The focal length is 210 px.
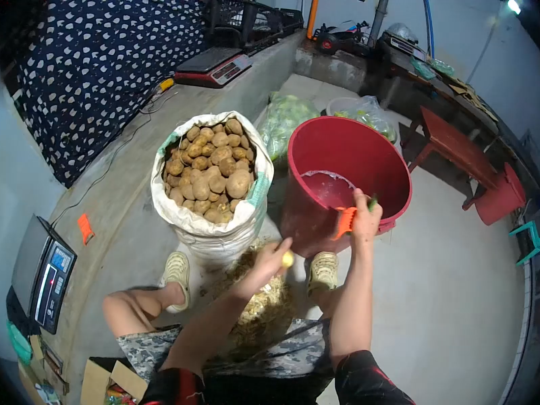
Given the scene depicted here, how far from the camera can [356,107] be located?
128.7 cm

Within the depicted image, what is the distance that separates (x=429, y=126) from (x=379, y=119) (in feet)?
1.27

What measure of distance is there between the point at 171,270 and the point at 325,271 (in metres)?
0.68

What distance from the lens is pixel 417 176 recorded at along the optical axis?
1.53 meters

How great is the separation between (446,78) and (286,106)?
1.23 metres

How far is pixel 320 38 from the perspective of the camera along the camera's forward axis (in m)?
1.64

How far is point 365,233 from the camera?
35.8 centimetres

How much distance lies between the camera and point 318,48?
1.68 metres

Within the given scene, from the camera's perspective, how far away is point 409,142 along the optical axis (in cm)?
152.6

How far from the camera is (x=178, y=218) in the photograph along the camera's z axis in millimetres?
511

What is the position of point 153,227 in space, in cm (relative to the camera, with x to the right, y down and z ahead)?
(-46.6, 10.2, 73.3)

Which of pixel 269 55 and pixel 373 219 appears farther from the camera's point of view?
pixel 269 55

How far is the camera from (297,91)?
1814 mm

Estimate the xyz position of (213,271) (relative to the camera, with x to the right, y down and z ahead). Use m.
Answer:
(-0.265, 0.320, 0.900)

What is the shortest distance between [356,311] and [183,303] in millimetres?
755

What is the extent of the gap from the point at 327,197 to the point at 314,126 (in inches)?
12.97

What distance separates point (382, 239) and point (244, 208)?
905 millimetres

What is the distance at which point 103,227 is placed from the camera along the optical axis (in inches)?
20.35

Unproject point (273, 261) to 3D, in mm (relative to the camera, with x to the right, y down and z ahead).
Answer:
(8, 137, 467)
